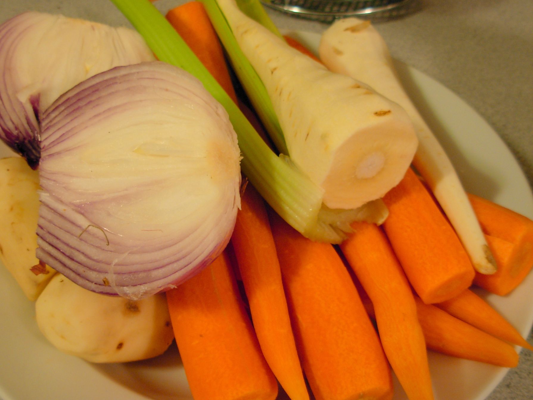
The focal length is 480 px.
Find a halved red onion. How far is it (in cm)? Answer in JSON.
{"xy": [135, 180], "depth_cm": 15.1}
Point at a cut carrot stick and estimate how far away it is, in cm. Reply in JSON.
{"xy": [453, 334], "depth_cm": 17.9}
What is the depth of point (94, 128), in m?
0.159
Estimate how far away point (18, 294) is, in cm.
19.9
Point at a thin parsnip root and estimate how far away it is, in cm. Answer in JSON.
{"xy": [429, 156], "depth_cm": 20.7}
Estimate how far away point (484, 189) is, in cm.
21.6
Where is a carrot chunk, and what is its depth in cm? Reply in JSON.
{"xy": [426, 242], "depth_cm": 18.7}
